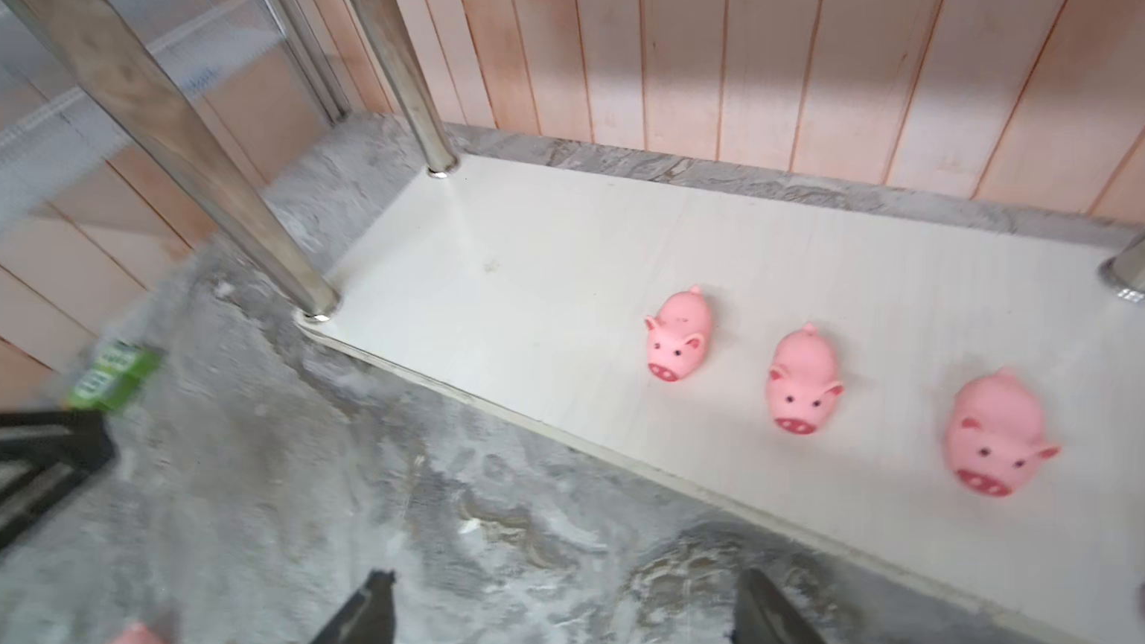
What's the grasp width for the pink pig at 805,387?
34 millimeters.
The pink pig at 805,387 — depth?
234 millimeters.
